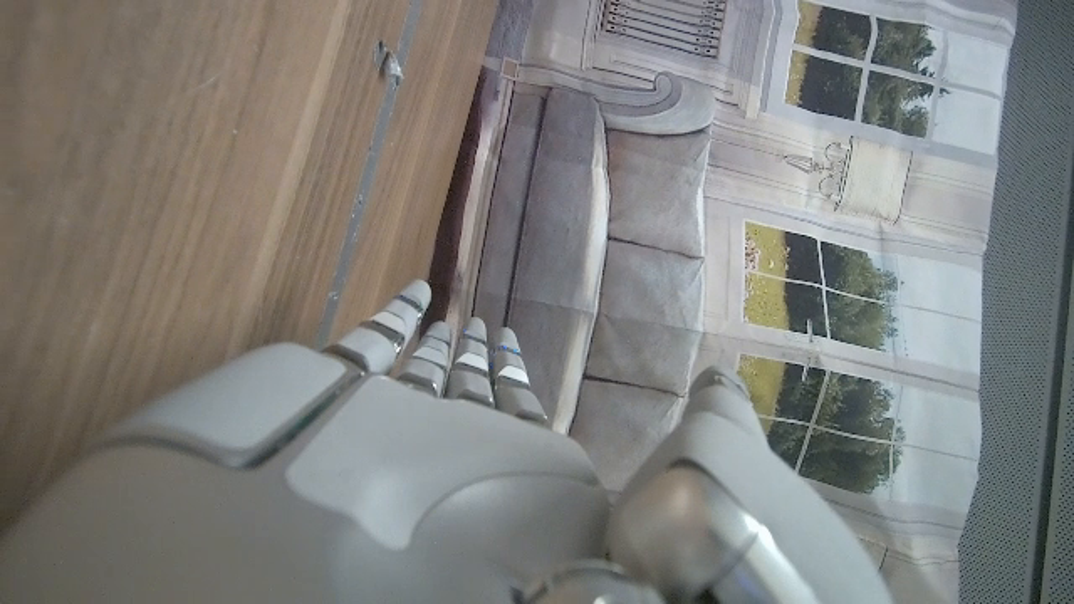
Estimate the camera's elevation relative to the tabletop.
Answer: 110 millimetres.
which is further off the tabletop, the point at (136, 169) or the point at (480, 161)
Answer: The point at (480, 161).
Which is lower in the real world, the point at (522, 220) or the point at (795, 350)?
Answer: The point at (522, 220).
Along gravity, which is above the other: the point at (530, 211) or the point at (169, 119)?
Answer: The point at (530, 211).
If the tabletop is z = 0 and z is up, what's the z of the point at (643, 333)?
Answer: 324 millimetres.
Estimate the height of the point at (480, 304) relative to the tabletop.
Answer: 87 millimetres.
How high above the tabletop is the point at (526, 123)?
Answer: 87 millimetres.
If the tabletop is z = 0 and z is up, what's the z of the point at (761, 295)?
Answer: 488 millimetres.
